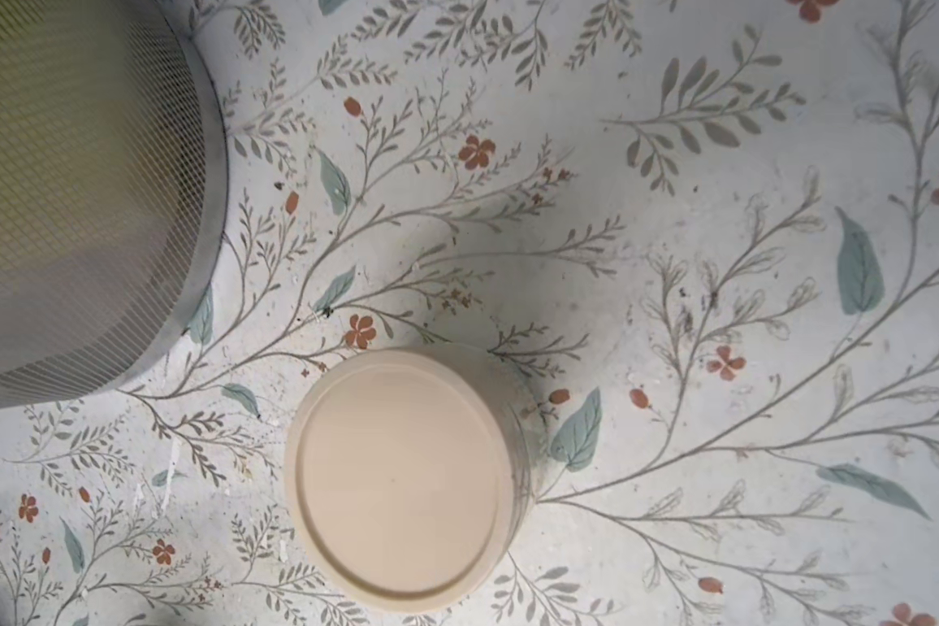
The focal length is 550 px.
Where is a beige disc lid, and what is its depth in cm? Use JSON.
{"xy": [404, 478], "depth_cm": 17.2}
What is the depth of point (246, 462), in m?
0.279
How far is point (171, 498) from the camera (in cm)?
29.5
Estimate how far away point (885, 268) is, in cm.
18.9
